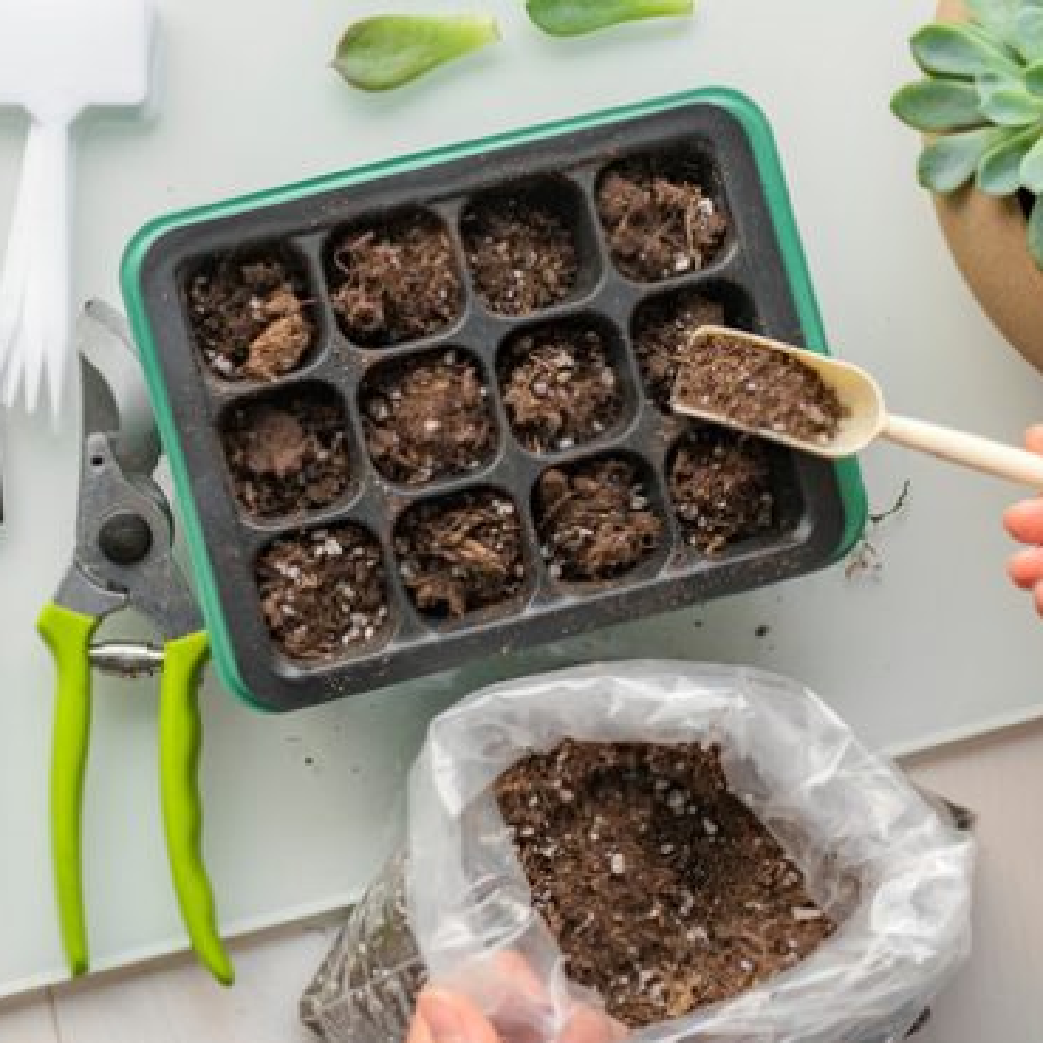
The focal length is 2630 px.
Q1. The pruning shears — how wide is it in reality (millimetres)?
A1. 47 mm

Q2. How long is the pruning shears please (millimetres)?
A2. 201 mm

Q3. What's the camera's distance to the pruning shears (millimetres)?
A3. 780 mm

